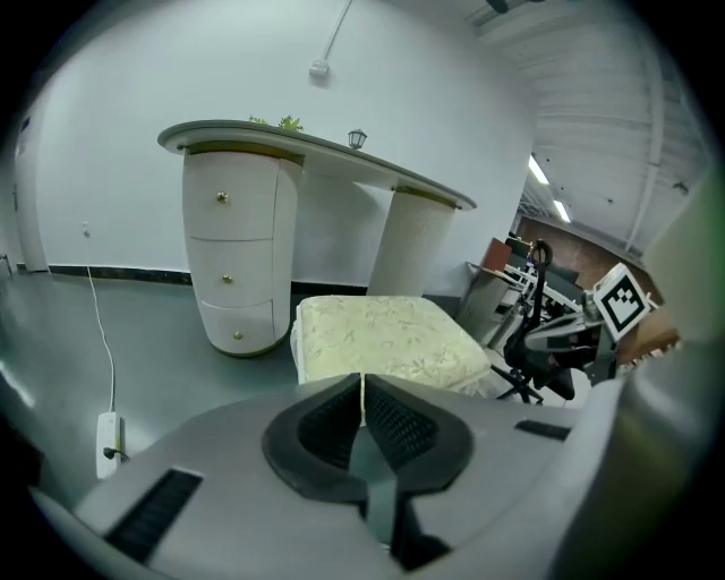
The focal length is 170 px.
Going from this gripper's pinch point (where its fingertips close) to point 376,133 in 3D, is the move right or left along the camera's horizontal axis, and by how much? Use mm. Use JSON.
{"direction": "right", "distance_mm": 58}

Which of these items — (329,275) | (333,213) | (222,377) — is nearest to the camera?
(222,377)

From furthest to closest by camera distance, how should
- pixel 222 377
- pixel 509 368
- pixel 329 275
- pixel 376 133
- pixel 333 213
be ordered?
pixel 509 368 > pixel 329 275 > pixel 333 213 > pixel 376 133 > pixel 222 377

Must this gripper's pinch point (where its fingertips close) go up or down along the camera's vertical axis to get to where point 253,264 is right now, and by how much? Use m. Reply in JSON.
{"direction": "up", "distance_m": 0.130}

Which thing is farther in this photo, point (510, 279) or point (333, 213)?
point (510, 279)

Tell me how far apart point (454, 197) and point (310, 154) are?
503 millimetres

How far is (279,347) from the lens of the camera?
68.5 centimetres

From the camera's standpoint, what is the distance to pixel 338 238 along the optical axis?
0.97 meters

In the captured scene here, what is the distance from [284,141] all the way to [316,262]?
0.75 m

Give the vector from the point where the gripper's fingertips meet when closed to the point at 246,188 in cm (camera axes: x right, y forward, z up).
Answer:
(-30.0, 23.1, 30.9)

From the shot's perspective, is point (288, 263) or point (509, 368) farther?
point (509, 368)

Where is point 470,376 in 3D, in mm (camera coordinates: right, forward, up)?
(203, 270, -163)

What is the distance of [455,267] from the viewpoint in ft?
4.16

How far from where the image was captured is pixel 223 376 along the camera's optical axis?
48.8 cm

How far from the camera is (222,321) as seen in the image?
47.8 centimetres

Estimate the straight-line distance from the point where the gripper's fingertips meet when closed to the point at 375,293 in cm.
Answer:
73.6

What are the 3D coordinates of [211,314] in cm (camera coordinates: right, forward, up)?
(-50.7, 45.7, -8.0)

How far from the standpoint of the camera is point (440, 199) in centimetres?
58.3

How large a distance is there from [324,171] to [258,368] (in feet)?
2.65

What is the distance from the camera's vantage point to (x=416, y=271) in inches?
28.55

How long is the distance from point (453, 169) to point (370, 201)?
56.2cm

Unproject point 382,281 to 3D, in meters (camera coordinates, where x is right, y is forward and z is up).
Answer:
(0.091, 0.792, 0.042)

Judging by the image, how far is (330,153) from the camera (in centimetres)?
36.9

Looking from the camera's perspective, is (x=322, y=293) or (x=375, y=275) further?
(x=322, y=293)

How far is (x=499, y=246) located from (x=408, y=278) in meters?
1.29

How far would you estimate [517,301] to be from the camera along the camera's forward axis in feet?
3.74

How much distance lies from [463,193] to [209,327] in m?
1.53
